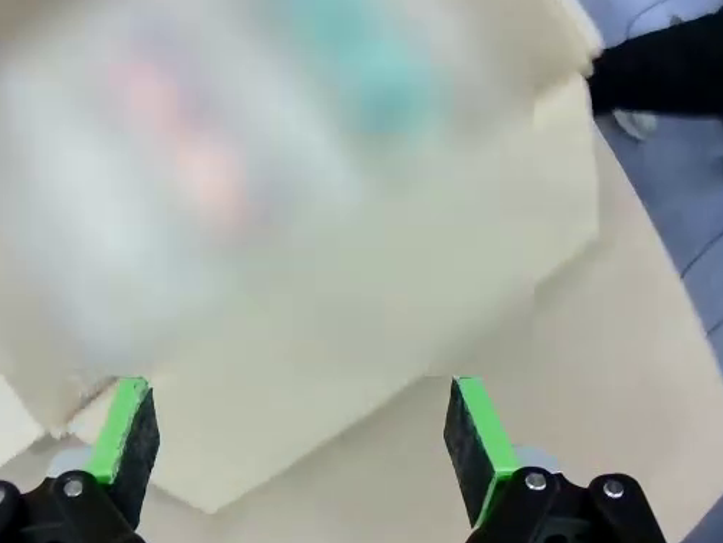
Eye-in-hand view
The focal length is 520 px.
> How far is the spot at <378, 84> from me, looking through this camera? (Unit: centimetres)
33.5 cm
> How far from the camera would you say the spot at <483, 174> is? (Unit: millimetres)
263 mm
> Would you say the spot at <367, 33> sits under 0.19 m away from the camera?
no
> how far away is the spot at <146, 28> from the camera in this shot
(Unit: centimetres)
31.0 cm
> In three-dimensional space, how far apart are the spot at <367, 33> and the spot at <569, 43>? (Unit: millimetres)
137 mm
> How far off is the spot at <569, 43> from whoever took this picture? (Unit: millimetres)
270 mm
